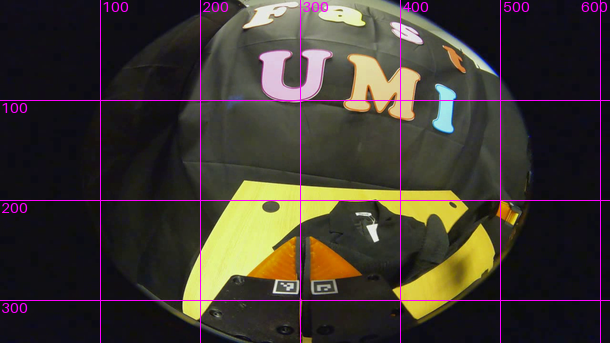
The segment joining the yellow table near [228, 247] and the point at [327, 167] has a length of 51.5 centimeters.
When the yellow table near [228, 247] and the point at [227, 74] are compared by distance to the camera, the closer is the yellow table near [228, 247].
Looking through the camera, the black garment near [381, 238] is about 29.9 centimeters away.
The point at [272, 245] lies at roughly 29.4 centimeters from the camera.
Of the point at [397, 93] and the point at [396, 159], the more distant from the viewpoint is the point at [396, 159].
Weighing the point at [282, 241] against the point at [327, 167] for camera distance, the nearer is the point at [282, 241].
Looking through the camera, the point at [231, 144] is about 61.2 centimeters away.
